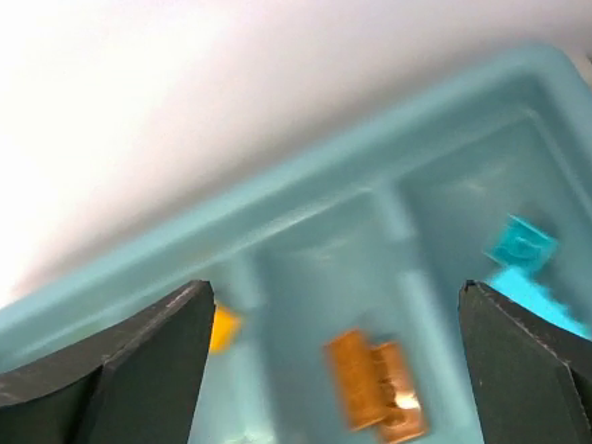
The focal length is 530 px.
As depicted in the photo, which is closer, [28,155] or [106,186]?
[28,155]

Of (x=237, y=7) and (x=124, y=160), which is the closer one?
(x=237, y=7)

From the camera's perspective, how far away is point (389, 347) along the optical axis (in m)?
0.364

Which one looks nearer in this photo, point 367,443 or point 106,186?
point 367,443

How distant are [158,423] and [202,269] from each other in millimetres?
314

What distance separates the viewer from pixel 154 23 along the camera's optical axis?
0.273 meters

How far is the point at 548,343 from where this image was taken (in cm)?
9.1

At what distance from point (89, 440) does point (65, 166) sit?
1.003ft

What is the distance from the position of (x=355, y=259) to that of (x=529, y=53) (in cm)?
18.7

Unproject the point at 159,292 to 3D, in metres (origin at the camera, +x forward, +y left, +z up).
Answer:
(0.434, 0.109, -0.057)

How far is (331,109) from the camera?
0.365 metres

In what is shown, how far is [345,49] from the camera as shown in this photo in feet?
1.042

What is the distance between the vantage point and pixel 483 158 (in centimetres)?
36.3

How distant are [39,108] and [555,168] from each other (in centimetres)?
31.3

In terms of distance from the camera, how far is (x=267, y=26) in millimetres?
290

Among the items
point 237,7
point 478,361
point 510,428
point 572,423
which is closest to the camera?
point 572,423

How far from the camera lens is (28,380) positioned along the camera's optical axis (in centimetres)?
8.3

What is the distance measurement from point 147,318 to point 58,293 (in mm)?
343

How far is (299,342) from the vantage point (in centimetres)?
39.5

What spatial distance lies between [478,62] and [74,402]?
1.122 feet

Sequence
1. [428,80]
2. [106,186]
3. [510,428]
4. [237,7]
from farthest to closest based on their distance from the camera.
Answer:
1. [106,186]
2. [428,80]
3. [237,7]
4. [510,428]

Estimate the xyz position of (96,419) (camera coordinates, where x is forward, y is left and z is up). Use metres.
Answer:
(0.083, 0.031, -0.030)

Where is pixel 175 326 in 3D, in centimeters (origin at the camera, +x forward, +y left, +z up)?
(12.0, 2.7, -2.3)
